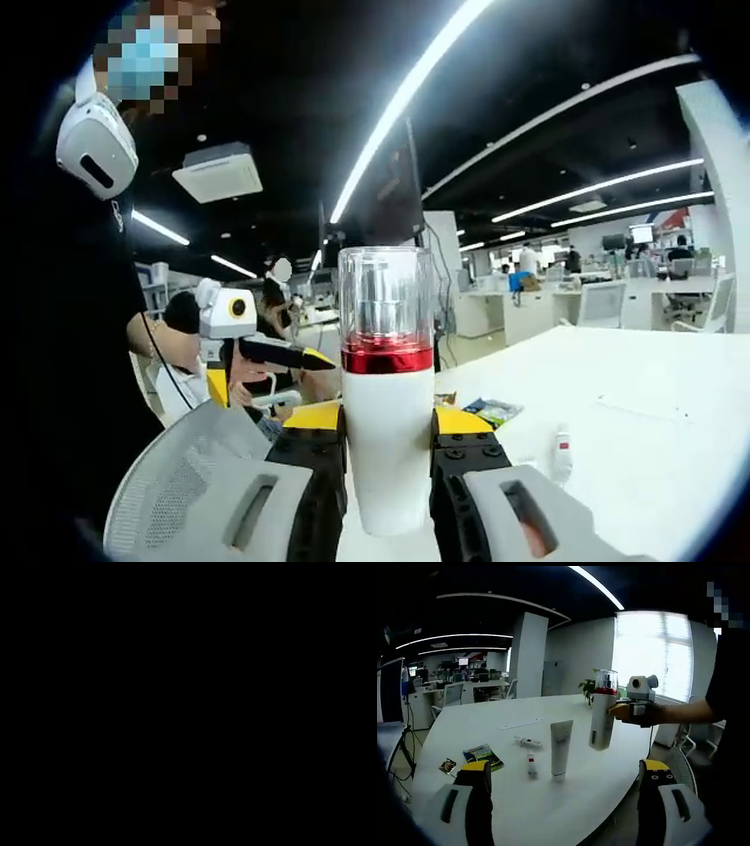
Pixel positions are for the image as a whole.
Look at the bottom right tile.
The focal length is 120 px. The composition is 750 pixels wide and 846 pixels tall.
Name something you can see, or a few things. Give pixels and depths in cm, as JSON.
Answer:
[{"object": "white tube", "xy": [560, 747], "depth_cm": 27.5}, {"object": "white table", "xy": [522, 799], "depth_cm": 23.0}]

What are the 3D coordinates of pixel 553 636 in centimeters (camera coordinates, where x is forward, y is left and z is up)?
(375.6, 43.8, 238.5)

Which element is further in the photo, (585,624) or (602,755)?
(585,624)

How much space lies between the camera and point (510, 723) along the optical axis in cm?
64.5

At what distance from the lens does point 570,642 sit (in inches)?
127.57

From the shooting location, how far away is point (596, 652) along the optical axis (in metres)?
2.701

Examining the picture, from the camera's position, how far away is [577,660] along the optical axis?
10.322 ft

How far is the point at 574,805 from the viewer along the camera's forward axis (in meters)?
0.233

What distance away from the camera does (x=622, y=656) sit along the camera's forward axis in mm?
2305

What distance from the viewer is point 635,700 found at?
0.976 feet

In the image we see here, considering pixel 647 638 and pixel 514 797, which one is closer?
pixel 514 797

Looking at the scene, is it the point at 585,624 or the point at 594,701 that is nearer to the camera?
the point at 594,701

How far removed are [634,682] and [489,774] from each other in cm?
35.4

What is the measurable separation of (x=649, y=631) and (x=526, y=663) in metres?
2.919

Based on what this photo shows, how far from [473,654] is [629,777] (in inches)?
281.77

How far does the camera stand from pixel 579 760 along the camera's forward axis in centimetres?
41.6

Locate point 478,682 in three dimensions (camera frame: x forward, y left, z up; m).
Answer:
(2.336, 2.073, 0.550)

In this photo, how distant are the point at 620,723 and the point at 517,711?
742 millimetres
